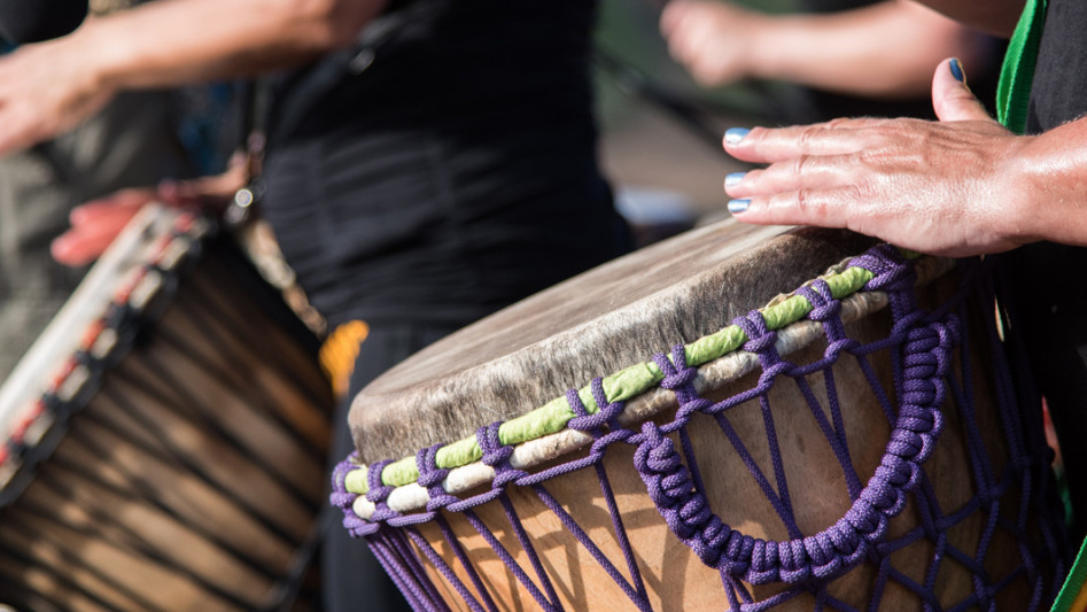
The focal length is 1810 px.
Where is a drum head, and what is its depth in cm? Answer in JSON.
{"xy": [589, 331], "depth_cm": 99.6}
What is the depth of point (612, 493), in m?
1.021
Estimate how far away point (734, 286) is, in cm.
99.2
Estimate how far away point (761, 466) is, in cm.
101.8
